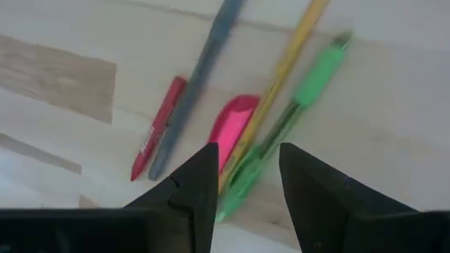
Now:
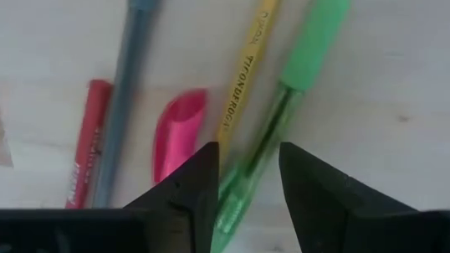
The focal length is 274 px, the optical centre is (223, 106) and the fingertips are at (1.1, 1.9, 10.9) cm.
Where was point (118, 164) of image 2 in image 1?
[178, 134]
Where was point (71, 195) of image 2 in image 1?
[143, 148]
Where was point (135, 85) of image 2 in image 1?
[202, 85]
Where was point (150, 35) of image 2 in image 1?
[218, 56]
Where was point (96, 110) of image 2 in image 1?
[173, 96]
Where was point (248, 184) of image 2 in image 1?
[260, 163]
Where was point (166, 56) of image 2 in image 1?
[225, 70]
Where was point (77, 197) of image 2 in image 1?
[146, 151]
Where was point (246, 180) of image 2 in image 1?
[259, 160]
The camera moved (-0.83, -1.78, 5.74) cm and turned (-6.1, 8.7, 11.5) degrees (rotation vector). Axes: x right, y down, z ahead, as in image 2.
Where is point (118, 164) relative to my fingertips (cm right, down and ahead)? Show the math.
Match in image 1: (178, 134)
Lens distortion: small
With the camera's turn undone = (178, 134) rotated by (6.1, -8.7, -11.5) degrees = (138, 118)
Shift in y = 118 − 164 = -46 px
Pixels from centre = 118 − 106 = 12 px
Depth = (focal length × move down − pixels from centre × move ahead) / shift = (274 × (-1.78) − 12 × 5.74) / (-46) = (-487.72 − 68.88) / (-46) = -556.6 / (-46) = 12.1 cm
Right of the camera = (x − centre x) × depth / focal length = (118 − 223) × 12.1 / 274 = -4.6 cm
Down from the camera = (y − centre y) × depth / focal length = (164 − 106) × 12.1 / 274 = 2.6 cm
Offset = (right, down, depth) − fingertips = (-4.6, 2.6, 12.1) − (1.1, 1.9, 10.9) = (-5.7, 0.7, 1.2) cm
Would the fingertips close on that exact spot? no
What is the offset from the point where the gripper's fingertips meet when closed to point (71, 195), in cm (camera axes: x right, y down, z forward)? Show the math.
Match in image 1: (143, 148)
Lens distortion: small
With the camera's turn undone = (143, 148) rotated by (6.1, -8.7, -11.5) degrees = (105, 140)
Shift in y = 140 − 195 = -55 px
Pixels from centre = 140 − 106 = 34 px
Depth = (focal length × move down − pixels from centre × move ahead) / shift = (274 × (-1.78) − 34 × 5.74) / (-55) = (-487.72 − 195.16) / (-55) = -682.88 / (-55) = 12.4 cm
Right of the camera = (x − centre x) × depth / focal length = (71 − 223) × 12.4 / 274 = -6.9 cm
Down from the camera = (y − centre y) × depth / focal length = (195 − 106) × 12.4 / 274 = 4.0 cm
Offset = (right, down, depth) − fingertips = (-6.9, 4.0, 12.4) − (1.1, 1.9, 10.9) = (-8.0, 2.1, 1.5) cm
Would the fingertips close on that exact spot? no
